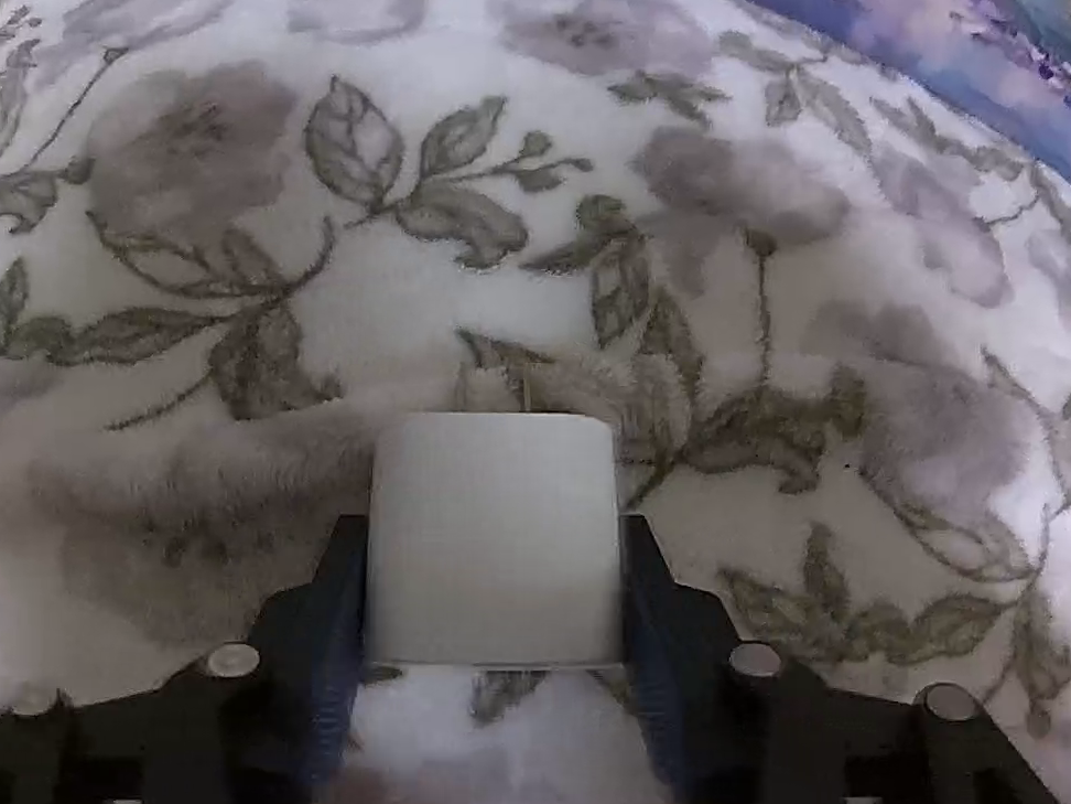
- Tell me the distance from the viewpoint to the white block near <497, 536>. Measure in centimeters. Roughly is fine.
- 11 centimeters or so.
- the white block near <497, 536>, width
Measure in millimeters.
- Close to 41 millimeters.
